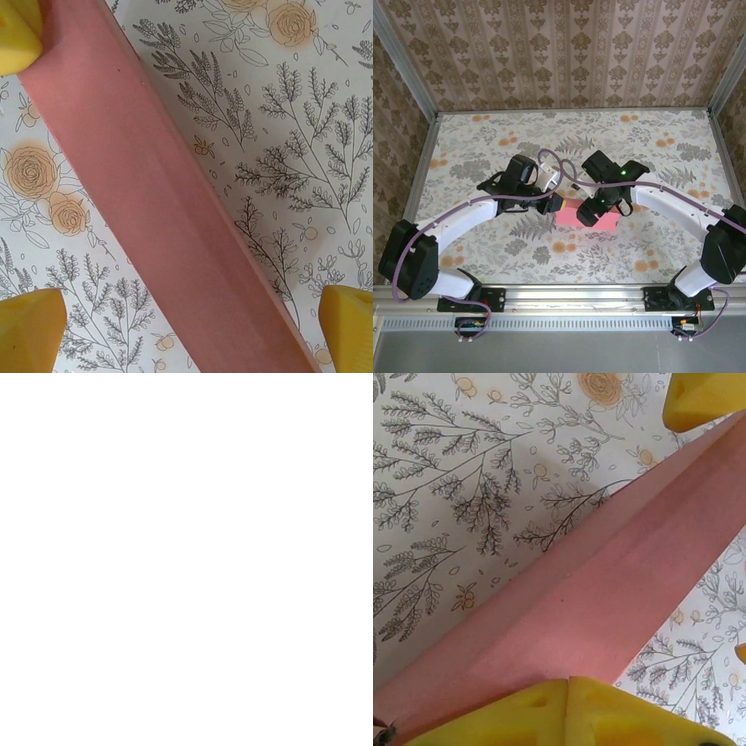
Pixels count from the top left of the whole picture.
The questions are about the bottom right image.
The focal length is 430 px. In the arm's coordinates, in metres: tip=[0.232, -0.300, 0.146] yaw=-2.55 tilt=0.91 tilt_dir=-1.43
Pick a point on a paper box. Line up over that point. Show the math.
Paper box: pixel (618, 564)
Where the gripper would land: (432, 696)
Gap right in the picture: about 0.019 m
Gap up in the picture: about 0.033 m
Picture right, in the arm's axes = (cos(yaw), sin(yaw)) = (cos(-2.55), sin(-2.55)) = (-0.830, -0.558)
Picture up, in the arm's axes = (-sin(yaw), cos(yaw)) = (0.558, -0.830)
Move = gap right * picture right + gap up * picture up = 0.019 * (-0.830, -0.558) + 0.033 * (0.558, -0.830) = (0.003, -0.038) m
Goal = tip + move = (0.232, -0.300) + (0.003, -0.038) = (0.235, -0.338) m
Distance to move = sqrt(0.003^2 + (-0.038)^2) = 0.038 m
Already lined up (within 0.02 m)? 0.038 >= 0.02, so no
